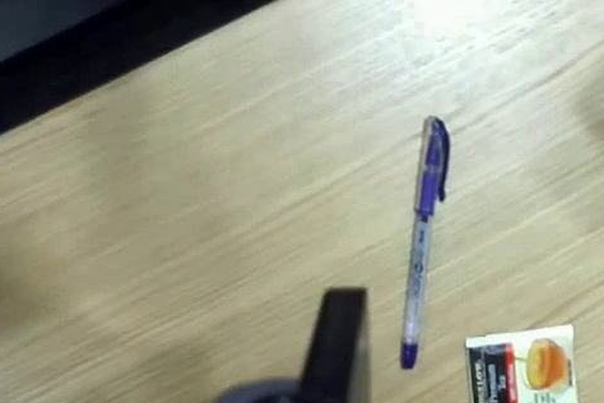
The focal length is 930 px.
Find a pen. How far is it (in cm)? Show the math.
Location: (437, 142)
Endpoints: (412, 367), (438, 119)
Span in the image = √((438 - 412)² + (367 - 119)²) = 249 px
Actual span ≈ 14.1 cm
Distance from the camera = focal length · actual span / span in the image = 930 · 14.1 / 249 = 52.7 cm
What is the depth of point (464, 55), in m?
0.526
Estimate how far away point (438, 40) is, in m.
0.523
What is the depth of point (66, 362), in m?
0.499
